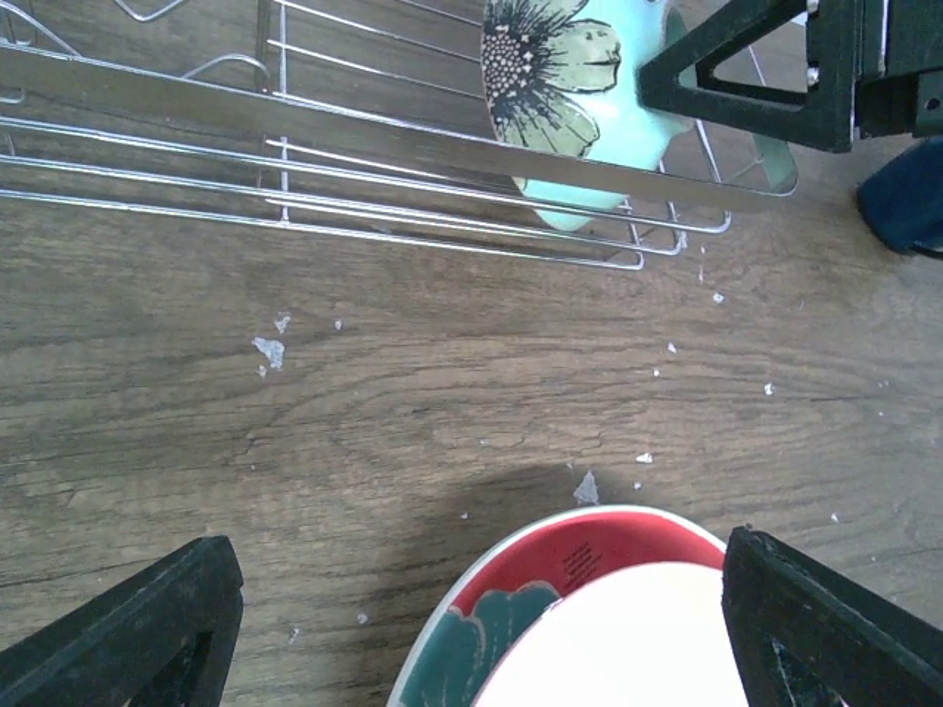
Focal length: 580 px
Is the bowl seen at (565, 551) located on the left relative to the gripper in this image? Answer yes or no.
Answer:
No.
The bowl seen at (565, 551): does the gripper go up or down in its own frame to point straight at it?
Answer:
Go down.
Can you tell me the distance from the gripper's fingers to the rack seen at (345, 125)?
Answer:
Around 13.1 centimetres to the rack.
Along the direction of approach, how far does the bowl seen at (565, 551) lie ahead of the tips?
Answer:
Close to 10.8 centimetres.
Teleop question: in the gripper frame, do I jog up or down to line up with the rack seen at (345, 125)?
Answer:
Go up.
